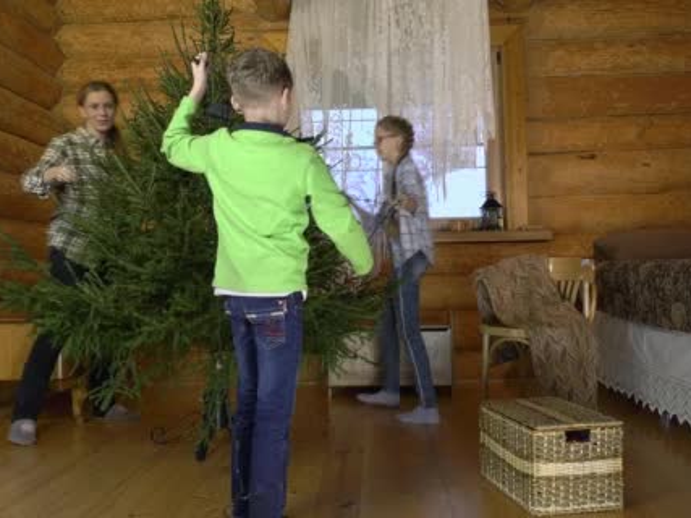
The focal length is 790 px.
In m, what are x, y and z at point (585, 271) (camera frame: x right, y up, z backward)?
(1.27, -0.06, -4.22)

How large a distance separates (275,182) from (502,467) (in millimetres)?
1262

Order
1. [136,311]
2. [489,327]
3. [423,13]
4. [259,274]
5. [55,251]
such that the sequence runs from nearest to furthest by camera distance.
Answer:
[259,274]
[136,311]
[55,251]
[489,327]
[423,13]

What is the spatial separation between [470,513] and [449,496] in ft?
0.60

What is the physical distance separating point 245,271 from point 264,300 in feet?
0.28

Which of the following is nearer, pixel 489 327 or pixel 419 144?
pixel 489 327

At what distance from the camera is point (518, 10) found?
4.97 metres

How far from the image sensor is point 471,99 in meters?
4.70

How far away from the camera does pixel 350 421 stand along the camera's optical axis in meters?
3.73

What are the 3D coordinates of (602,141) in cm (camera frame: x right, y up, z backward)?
(164, 75, -506)

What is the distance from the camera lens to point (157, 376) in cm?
273

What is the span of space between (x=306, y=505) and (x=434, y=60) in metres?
3.06

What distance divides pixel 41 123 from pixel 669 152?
3.97 metres

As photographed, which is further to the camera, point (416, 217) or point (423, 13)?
point (423, 13)

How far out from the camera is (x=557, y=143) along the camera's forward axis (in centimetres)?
506

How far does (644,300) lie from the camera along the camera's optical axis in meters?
3.83

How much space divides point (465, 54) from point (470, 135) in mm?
486

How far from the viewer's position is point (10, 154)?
4.40m

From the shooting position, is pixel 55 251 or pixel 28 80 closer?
pixel 55 251

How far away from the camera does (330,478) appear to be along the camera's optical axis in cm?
272

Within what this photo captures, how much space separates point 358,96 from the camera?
15.6ft

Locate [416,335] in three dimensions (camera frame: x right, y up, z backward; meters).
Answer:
(0.33, -0.35, -3.63)

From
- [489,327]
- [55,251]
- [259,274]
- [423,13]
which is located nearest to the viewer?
[259,274]
